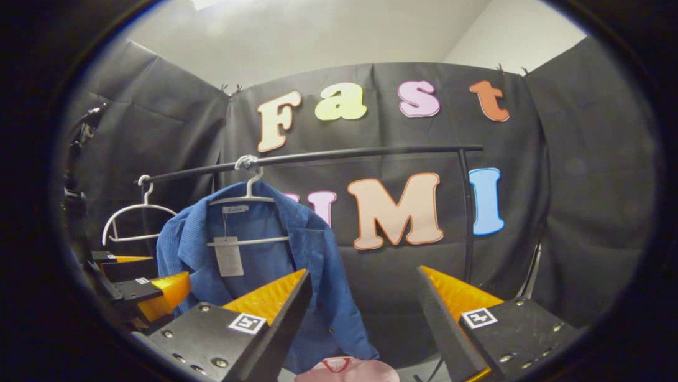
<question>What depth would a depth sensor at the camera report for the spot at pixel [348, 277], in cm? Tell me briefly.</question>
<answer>74.5 cm.</answer>
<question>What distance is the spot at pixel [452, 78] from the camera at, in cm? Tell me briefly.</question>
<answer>74.2 cm, roughly.</answer>
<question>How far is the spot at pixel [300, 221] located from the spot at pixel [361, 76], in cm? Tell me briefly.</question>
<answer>Somewhere around 87.7 cm.</answer>
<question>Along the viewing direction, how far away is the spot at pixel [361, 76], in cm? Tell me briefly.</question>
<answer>About 86.1 cm.</answer>
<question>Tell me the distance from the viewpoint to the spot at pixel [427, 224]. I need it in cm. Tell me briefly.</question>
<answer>It's 70.5 cm away.</answer>
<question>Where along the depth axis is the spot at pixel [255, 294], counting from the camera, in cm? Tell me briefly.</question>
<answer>The camera is 9.9 cm from the spot at pixel [255, 294].</answer>
